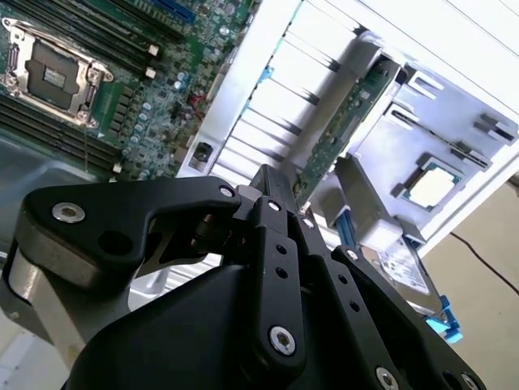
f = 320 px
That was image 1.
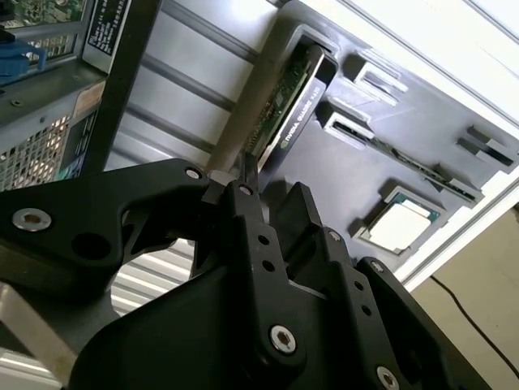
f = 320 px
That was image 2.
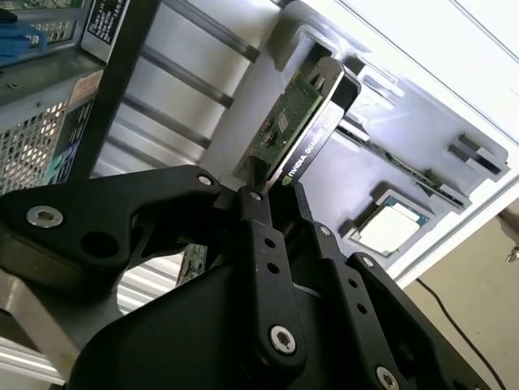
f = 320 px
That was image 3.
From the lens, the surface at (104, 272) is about 6 cm away.
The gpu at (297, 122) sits 14 cm from the camera.
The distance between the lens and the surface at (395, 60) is 23 cm.
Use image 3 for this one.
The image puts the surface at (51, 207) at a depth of 7 cm.
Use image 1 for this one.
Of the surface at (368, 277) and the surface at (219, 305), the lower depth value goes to the surface at (219, 305).
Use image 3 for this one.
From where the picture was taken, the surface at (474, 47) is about 23 cm away.
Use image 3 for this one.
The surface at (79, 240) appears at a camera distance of 6 cm.
